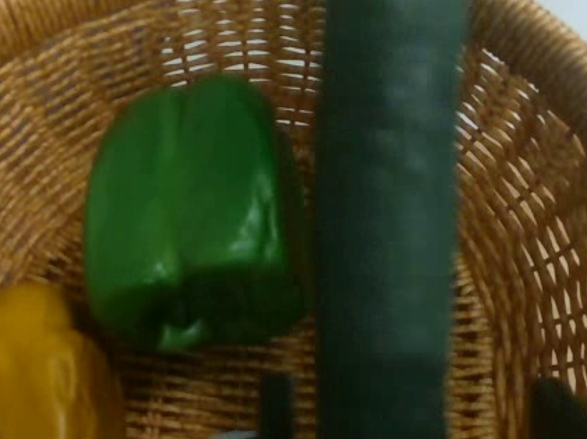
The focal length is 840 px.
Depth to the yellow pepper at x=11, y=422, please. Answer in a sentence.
The yellow pepper at x=11, y=422 appears at a camera distance of 230 millimeters.
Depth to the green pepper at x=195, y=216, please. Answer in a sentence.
The green pepper at x=195, y=216 appears at a camera distance of 236 millimeters.
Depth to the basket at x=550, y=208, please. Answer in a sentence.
The basket at x=550, y=208 appears at a camera distance of 258 millimeters.
